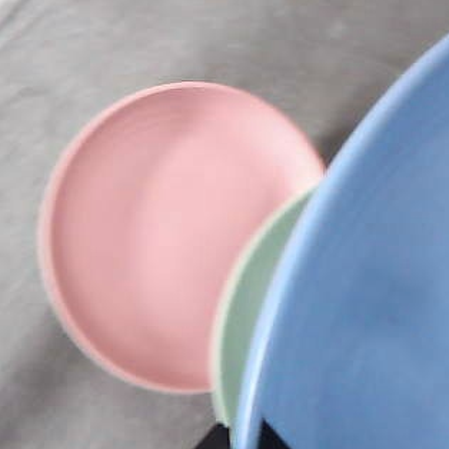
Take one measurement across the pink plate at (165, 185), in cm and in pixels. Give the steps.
Actual size ≈ 18.8 cm
Opposite edges: (91, 355), (232, 88)
Apparent size = sqrt((232 - 91)^2 + (355 - 88)^2) = 302 px
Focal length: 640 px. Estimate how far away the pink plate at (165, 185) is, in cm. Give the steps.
Depth = focal length * actual size / apparent size = 640 * 18.8 / 302 = 39.8 cm
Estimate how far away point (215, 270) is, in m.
0.44
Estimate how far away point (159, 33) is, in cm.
63.0
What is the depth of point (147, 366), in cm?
41.7
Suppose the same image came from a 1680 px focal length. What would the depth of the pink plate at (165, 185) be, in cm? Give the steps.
Depth = focal length * actual size / apparent size = 1680 * 18.8 / 302 = 104.6 cm
